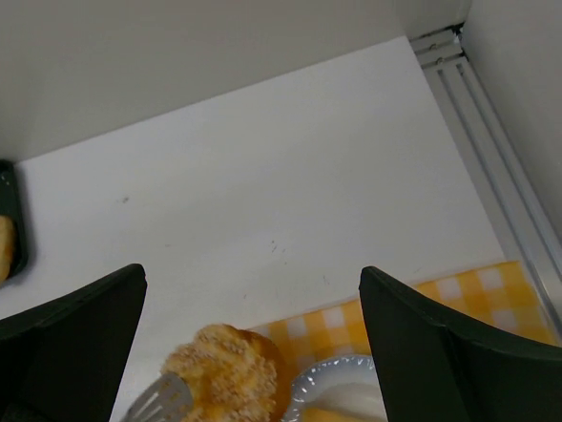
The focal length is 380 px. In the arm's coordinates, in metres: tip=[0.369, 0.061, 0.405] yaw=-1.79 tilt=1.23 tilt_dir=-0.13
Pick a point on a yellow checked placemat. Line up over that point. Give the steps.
Yellow checked placemat: pixel (497, 295)
Spot straight below the gripper: (331, 336)
Offset right in the picture ≈ 0.202 m
Offset up in the picture ≈ 0.044 m
Picture right, in the arm's axes = (cos(yaw), sin(yaw)) = (cos(-1.79), sin(-1.79)) = (-0.217, -0.976)
Picture up, in the arm's axes = (-sin(yaw), cos(yaw)) = (0.976, -0.217)
Move = offset right · picture right + offset up · picture up = 0.202 · (-0.217, -0.976) + 0.044 · (0.976, -0.217) = (-0.001, -0.207) m
Goal = tip + move = (0.369, 0.061) + (-0.001, -0.207) = (0.368, -0.146) m
Length of the move = √((-0.001)² + (-0.207)²) = 0.207 m
Lined up to begin with (within 0.02 m)? 0.207 ≥ 0.02, so no
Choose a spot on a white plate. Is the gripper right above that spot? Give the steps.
White plate: pixel (340, 384)
Spot straight below the gripper: (331, 336)
Offset right in the picture ≈ 0.009 m
Offset up in the picture ≈ -0.057 m
Picture right, in the arm's axes = (cos(yaw), sin(yaw)) = (cos(-1.79), sin(-1.79)) = (-0.217, -0.976)
Picture up, in the arm's axes = (-sin(yaw), cos(yaw)) = (0.976, -0.217)
Move = offset right · picture right + offset up · picture up = 0.009 · (-0.217, -0.976) + (-0.057) · (0.976, -0.217) = (-0.058, 0.004) m
Goal = tip + move = (0.369, 0.061) + (-0.058, 0.004) = (0.311, 0.065) m
Length of the move = √((-0.058)² + 0.004²) = 0.058 m
Lined up (within 0.02 m)? 0.058 ≥ 0.02, so no
